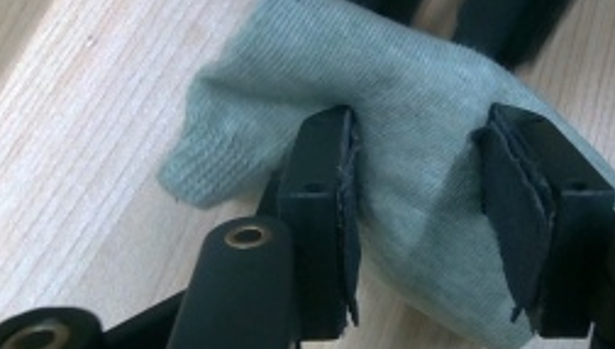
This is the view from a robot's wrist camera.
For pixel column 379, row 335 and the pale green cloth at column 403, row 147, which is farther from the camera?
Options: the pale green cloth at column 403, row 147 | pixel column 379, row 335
pixel column 379, row 335

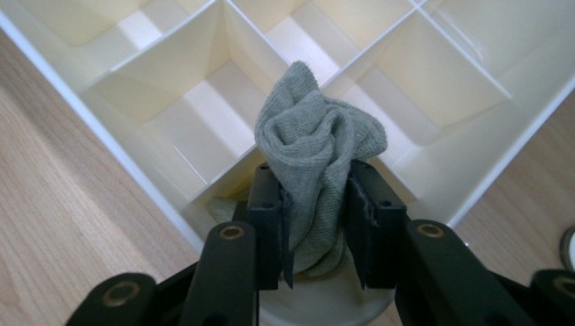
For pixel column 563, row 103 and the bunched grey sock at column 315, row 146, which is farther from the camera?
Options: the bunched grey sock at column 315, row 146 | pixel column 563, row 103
pixel column 563, row 103

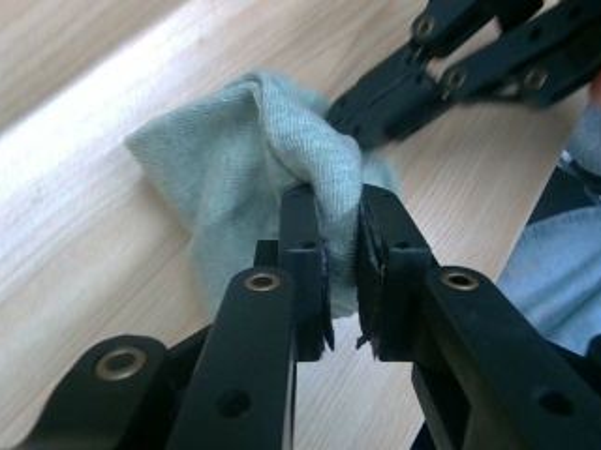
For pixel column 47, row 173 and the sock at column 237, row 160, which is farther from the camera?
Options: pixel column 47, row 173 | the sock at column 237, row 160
pixel column 47, row 173

